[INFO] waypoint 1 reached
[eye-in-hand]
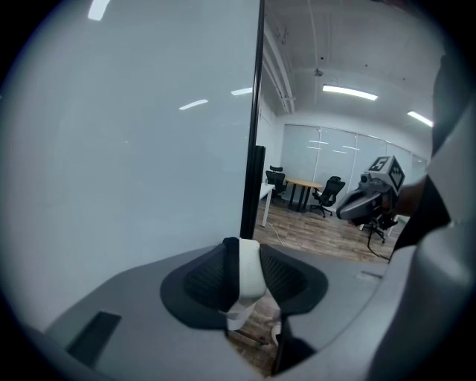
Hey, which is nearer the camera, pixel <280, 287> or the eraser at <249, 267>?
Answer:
Pixel <280, 287>.
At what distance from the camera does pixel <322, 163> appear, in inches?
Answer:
Around 110.8 inches.
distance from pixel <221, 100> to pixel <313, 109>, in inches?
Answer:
Around 158.0 inches.
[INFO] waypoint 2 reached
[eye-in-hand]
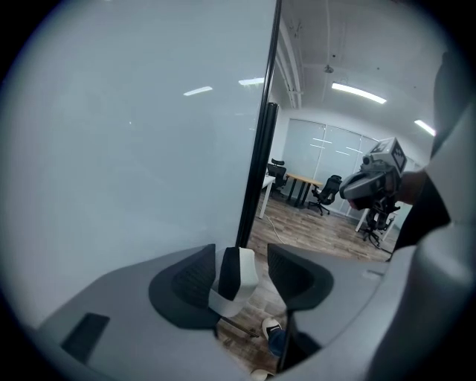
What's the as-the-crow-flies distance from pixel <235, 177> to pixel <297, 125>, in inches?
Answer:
Around 144.8 inches.
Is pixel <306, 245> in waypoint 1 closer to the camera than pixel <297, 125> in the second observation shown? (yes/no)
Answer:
Yes.
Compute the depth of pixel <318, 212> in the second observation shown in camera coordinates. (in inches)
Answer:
Around 105.1 inches.
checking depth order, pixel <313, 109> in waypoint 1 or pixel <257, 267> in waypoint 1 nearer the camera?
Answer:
Pixel <257, 267> in waypoint 1.
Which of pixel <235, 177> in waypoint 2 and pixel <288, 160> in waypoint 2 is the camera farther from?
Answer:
Pixel <288, 160> in waypoint 2.
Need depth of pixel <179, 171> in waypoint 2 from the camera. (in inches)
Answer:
Around 2.6 inches.
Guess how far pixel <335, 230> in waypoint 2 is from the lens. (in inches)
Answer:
Around 75.1 inches.
